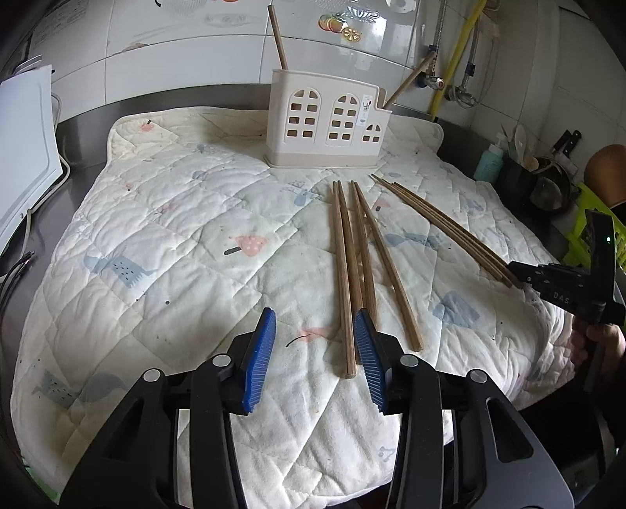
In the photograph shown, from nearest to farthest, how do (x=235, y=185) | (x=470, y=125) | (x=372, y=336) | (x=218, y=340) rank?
(x=372, y=336) < (x=218, y=340) < (x=235, y=185) < (x=470, y=125)

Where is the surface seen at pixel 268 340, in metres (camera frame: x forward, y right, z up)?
(0.106, -0.022, -0.040)

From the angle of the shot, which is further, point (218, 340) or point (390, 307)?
point (390, 307)

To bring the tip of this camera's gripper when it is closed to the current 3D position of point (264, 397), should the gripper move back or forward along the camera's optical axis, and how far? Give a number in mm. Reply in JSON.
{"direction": "back", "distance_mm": 18}

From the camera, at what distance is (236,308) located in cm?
15.3

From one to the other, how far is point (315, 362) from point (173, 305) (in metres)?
0.103

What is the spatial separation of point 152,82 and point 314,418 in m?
0.552

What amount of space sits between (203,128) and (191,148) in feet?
0.175

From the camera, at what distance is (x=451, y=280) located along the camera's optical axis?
0.208 metres

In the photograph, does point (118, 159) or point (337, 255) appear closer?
point (337, 255)

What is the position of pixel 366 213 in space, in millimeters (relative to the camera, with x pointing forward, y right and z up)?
(266, 58, 44)

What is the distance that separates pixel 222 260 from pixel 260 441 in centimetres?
13.4

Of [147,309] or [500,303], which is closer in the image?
[147,309]

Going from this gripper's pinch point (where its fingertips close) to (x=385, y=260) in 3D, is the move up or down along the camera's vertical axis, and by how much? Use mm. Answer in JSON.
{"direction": "up", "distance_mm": 29}

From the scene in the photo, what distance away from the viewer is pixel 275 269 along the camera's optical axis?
184mm

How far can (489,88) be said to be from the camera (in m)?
0.471

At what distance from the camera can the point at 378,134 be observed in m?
0.357

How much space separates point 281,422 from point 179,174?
0.315 metres

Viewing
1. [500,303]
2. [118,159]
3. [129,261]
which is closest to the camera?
[129,261]

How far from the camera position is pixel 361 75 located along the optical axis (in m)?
0.424

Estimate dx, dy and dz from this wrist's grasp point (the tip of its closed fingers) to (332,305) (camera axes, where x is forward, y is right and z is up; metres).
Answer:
(0.037, 0.012, -0.002)

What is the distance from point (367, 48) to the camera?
0.377 m

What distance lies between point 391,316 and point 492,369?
0.100 metres

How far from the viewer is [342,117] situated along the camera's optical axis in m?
0.307

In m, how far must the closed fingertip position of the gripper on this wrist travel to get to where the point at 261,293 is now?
0.052

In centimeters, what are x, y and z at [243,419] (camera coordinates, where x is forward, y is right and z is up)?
(10.1, -3.8, -8.7)

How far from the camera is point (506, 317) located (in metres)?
0.178
